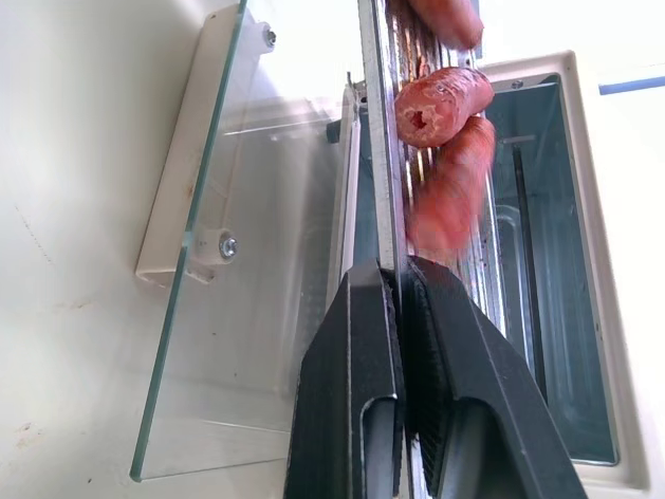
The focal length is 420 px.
Report the depth value at point column 142, row 125. Give it in inches. Number only. 6.7
If I'm looking through this camera, how far away is point column 181, row 171 (inches)? Number only. 6.9
I want to know how far point column 316, row 343 is from the camera. Give it in inches. Number only. 2.6
distance camera point column 54, row 290
Give it in inches. Number only. 5.1
Find the depth of point column 148, row 119. Give it in inches. Number only. 6.9
Camera-to-point column 451, row 277 range (inches)? Number only. 3.1
